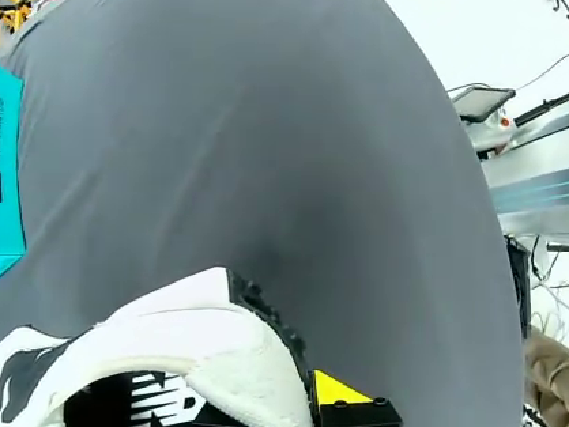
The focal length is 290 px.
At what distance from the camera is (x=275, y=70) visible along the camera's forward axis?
1.102ft

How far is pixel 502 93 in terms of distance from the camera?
0.66 metres

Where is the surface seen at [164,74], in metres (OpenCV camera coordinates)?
(-0.162, -0.196, 0.336)

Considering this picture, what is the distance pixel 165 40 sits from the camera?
345 mm

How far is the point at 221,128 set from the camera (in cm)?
32.5

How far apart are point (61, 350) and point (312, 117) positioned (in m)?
0.32

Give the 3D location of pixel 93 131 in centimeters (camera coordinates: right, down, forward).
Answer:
(-26.4, -12.7, 32.6)

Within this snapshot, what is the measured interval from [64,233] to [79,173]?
0.08m

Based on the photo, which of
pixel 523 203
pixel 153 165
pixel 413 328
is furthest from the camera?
pixel 523 203

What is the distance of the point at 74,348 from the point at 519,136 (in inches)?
34.60

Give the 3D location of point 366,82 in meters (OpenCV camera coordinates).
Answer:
(0.102, -0.174, 0.336)

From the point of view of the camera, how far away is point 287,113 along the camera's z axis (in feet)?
1.08

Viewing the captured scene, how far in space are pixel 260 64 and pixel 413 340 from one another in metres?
0.39

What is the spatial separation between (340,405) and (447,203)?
31.3cm

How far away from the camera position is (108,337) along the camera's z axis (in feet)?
0.25

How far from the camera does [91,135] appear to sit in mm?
325

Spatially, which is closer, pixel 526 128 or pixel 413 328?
pixel 413 328

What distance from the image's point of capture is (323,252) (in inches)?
12.13

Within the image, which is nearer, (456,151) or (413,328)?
(413,328)

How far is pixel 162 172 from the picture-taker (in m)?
0.32

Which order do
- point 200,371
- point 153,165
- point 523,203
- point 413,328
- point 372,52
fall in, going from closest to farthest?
point 200,371 < point 413,328 < point 153,165 < point 372,52 < point 523,203

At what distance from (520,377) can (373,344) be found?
0.971 ft
